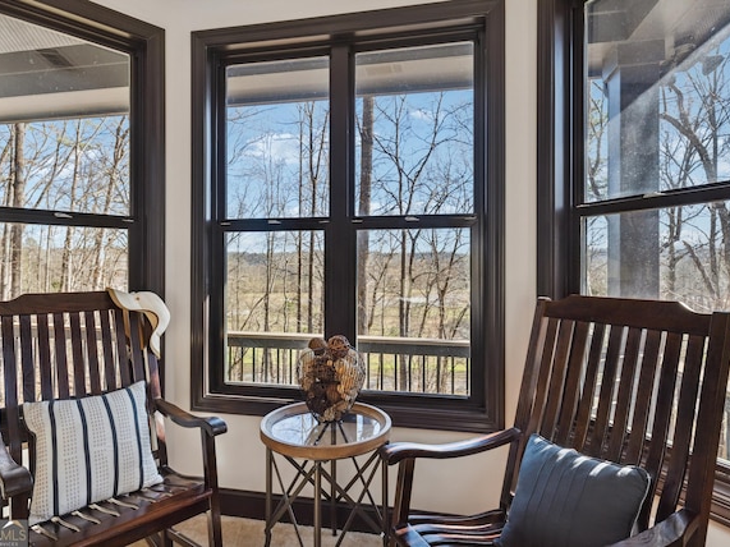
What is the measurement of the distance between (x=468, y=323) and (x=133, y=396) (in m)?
1.48

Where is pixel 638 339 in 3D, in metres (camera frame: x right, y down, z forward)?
(0.86, 0.21, 1.40)

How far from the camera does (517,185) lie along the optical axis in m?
1.94

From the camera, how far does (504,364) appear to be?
1954 millimetres

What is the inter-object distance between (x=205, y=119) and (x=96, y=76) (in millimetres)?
551

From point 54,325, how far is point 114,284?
0.45 meters

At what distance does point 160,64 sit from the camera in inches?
87.0

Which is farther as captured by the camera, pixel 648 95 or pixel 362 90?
pixel 362 90

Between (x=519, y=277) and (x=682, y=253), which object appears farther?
(x=519, y=277)

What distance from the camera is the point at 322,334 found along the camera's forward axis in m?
2.20

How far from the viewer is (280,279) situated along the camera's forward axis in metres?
2.24

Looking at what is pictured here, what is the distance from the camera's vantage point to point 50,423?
154cm

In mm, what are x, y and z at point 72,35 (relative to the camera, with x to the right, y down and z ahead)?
(-1393, -1134, 2063)

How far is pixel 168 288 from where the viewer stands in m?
2.24

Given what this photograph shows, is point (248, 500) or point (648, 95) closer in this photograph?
point (648, 95)

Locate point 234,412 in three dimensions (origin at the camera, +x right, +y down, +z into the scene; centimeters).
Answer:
(-66, 70, 220)

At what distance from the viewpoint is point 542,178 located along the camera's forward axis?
1889 mm

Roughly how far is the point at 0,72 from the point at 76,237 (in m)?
0.75

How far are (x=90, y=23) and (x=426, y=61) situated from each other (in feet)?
5.28

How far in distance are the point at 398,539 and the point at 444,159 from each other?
1.58 m

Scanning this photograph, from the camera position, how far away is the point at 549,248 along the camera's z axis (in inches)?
74.2
